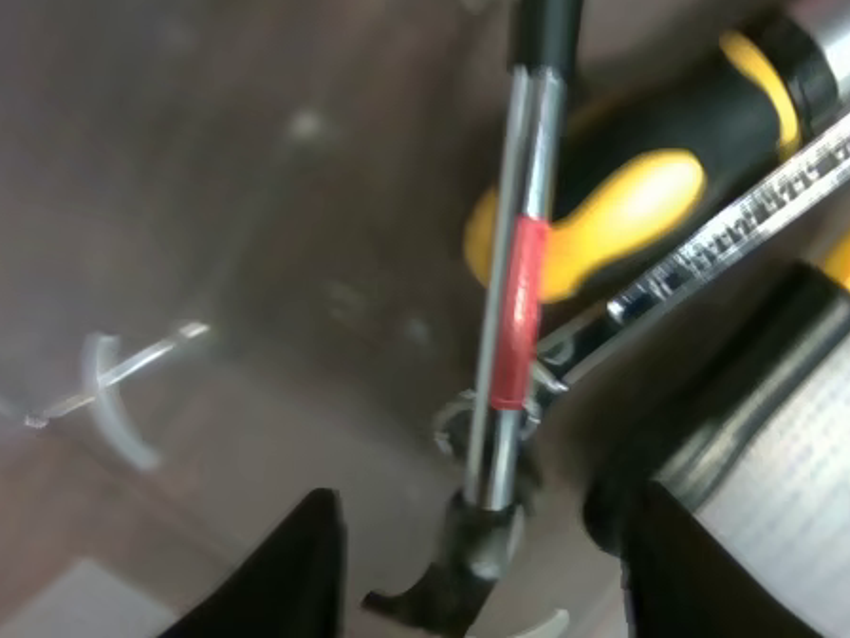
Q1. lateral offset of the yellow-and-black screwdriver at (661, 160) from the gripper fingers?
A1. Best guess: 2.9 centimetres to the right.

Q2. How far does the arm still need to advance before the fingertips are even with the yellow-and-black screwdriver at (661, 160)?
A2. Close to 4.4 centimetres.

